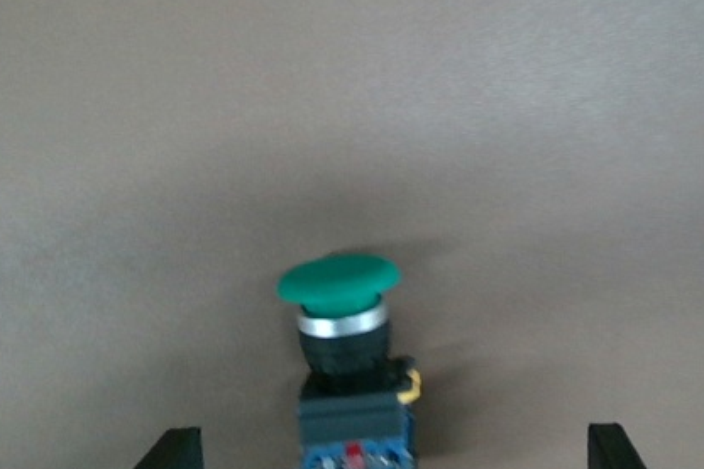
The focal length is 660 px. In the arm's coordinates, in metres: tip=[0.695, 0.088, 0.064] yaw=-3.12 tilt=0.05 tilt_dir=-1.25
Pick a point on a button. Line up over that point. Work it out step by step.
Button: pixel (347, 386)
Going straight down, the gripper lands at: (405, 382)
Error right in the image ≈ -0.017 m
Error up in the image ≈ -0.002 m
Image right, in the arm's axes = (cos(yaw), sin(yaw)) = (cos(-3.12), sin(-3.12)) = (-1.000, -0.022)
Image up, in the arm's axes = (-sin(yaw), cos(yaw)) = (0.022, -1.000)
Move = error right × image right + error up × image up = -0.017 × (-1.000, -0.022) + (-0.002) × (0.022, -1.000) = (0.017, 0.002) m
Target = tip + move = (0.695, 0.088) + (0.017, 0.002) = (0.712, 0.090) m
Distance to move = √(0.017² + 0.002²) = 0.017 m
Lined up already (within 0.02 m)? 0.017 < 0.02, so yes
